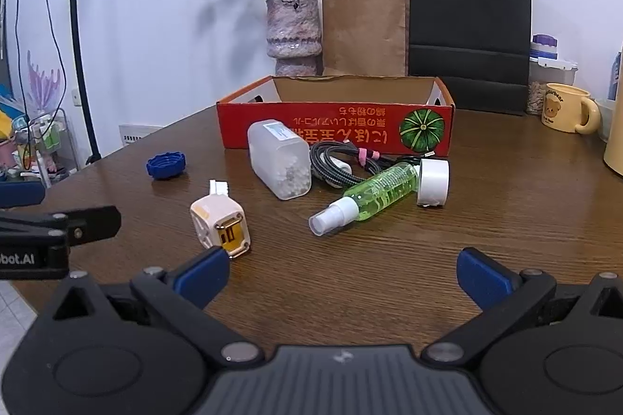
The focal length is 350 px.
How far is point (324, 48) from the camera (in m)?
0.833
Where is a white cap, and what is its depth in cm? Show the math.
Position in the image: (342, 212)
Edge pixels: (311, 229), (356, 204)
Size in pixels = sqrt((356 - 311)^2 + (229 - 204)^2) = 51 px
Real size: about 4.5 cm
Distance = focal length * real size / size in pixels = 350 * 4.5 / 51 = 30.9 cm
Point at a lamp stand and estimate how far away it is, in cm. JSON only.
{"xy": [91, 132], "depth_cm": 84.9}
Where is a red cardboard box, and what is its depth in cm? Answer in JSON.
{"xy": [404, 115], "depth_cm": 44.8}
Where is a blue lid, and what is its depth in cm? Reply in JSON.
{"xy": [164, 165], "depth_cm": 41.6}
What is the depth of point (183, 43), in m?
1.029
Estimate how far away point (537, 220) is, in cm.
31.5
